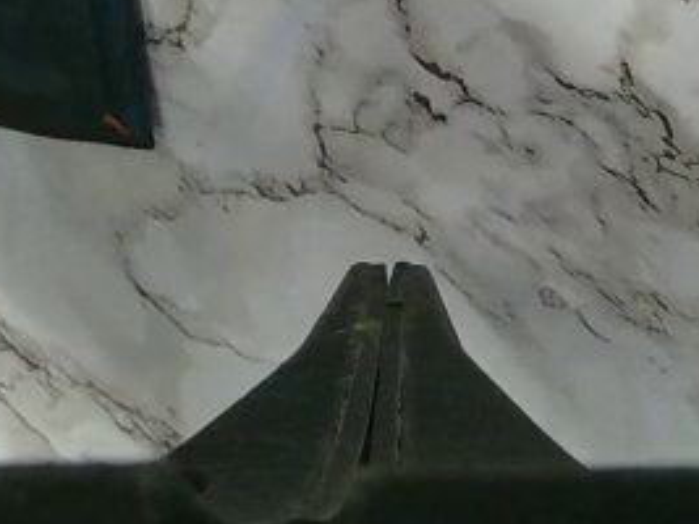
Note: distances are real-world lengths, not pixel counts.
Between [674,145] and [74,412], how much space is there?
0.543 feet

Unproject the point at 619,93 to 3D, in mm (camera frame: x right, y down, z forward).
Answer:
(39, -24, 145)

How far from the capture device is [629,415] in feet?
0.566

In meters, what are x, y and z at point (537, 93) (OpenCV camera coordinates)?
(0.028, -0.025, 0.152)

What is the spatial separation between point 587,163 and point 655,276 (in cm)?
2.1

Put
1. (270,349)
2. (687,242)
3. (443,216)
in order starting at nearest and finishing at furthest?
1. (687,242)
2. (443,216)
3. (270,349)

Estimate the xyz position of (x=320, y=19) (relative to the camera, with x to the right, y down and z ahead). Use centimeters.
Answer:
(-0.5, -3.9, 16.5)

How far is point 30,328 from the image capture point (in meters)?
0.248

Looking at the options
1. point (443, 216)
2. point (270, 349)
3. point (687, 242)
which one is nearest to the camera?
point (687, 242)

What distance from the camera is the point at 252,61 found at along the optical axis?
0.177 meters

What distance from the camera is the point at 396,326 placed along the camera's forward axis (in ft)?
0.389

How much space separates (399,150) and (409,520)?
0.457ft

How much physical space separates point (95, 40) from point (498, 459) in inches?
5.24

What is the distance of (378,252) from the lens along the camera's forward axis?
18.3cm

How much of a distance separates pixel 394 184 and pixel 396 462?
9.6 cm

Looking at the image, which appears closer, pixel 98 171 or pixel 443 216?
pixel 443 216

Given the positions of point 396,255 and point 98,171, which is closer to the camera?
point 396,255

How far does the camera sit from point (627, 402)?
171mm

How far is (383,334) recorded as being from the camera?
0.115m

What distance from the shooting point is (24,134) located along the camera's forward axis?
0.216 meters

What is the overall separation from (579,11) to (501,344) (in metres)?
0.062

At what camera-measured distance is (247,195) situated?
19.3cm

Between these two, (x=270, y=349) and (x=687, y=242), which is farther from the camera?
(x=270, y=349)
